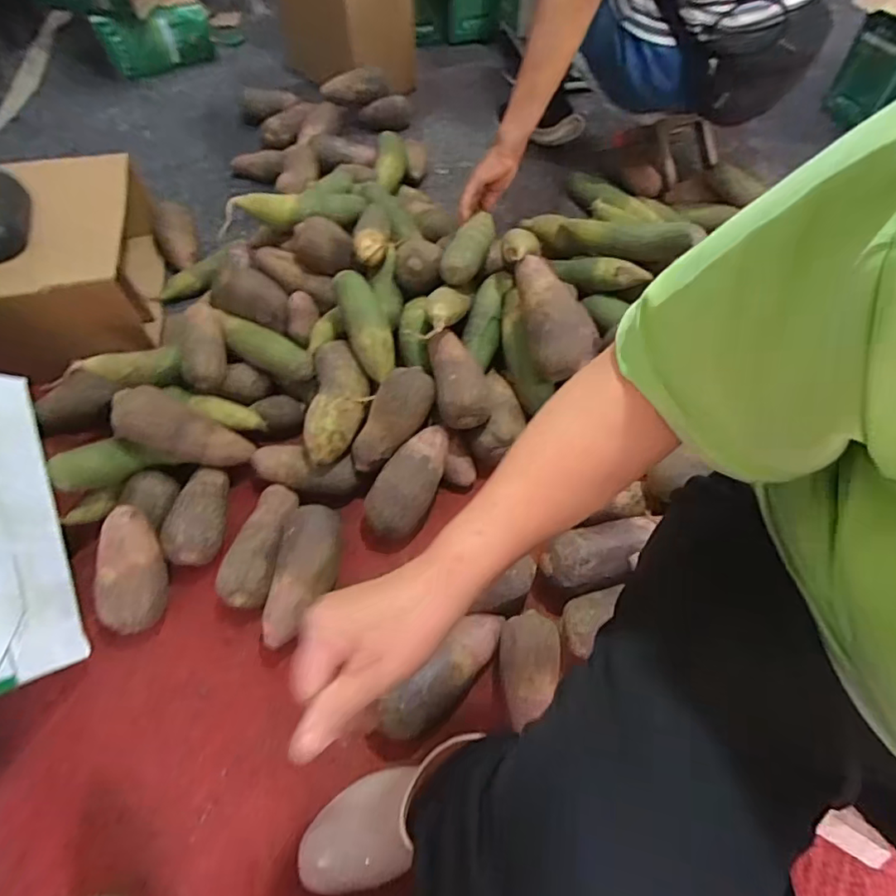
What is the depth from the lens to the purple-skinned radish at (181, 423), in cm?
71.9
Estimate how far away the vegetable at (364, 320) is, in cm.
75.1
